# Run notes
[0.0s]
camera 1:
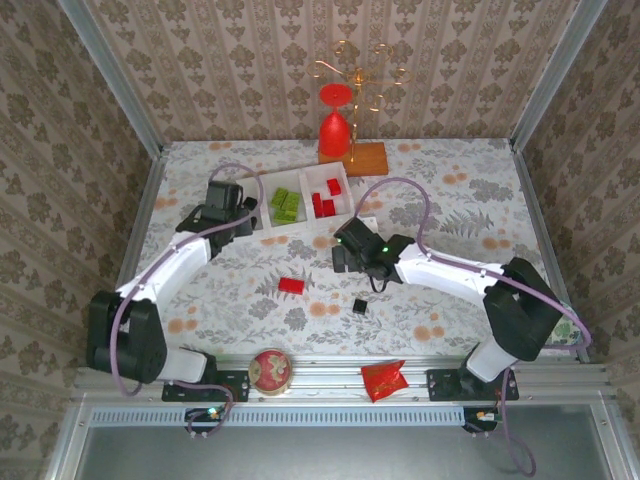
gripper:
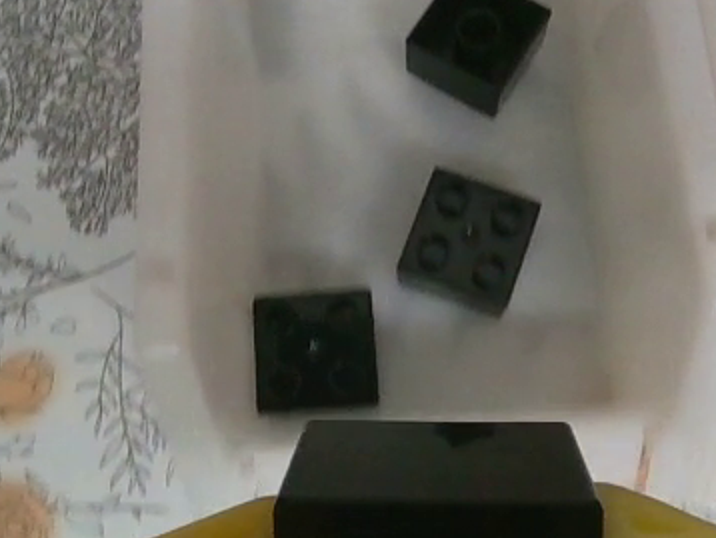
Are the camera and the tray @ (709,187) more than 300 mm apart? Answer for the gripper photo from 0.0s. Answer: no
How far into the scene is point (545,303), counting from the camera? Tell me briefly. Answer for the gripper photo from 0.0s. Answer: Looks like 225 mm.
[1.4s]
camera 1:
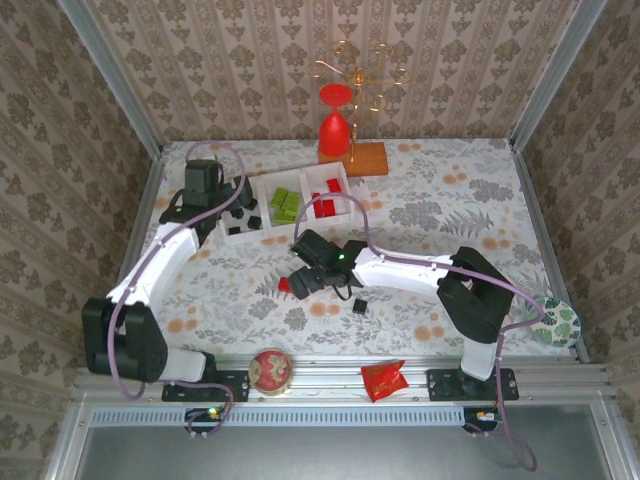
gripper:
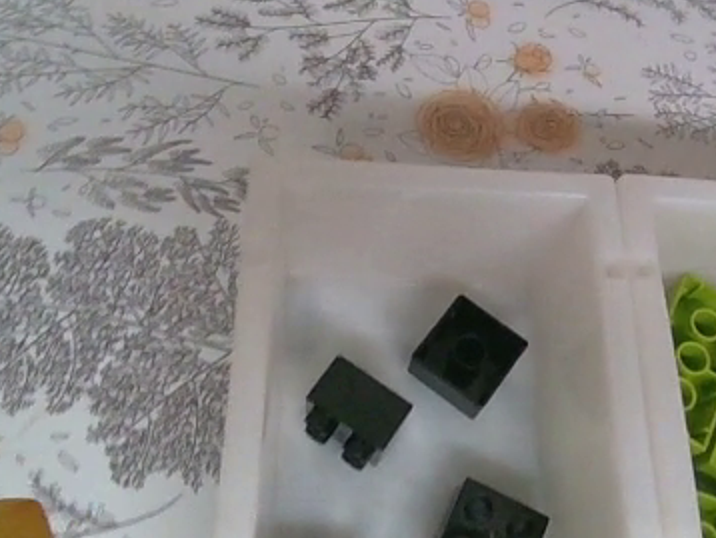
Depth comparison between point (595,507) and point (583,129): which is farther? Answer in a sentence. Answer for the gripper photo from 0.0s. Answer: It's point (583,129).
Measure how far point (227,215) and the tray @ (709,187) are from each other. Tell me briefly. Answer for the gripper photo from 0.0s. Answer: 110 mm
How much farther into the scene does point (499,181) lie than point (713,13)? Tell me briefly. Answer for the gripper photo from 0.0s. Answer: About 74 mm.
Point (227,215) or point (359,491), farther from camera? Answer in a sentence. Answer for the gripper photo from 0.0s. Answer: Point (227,215) is deeper.
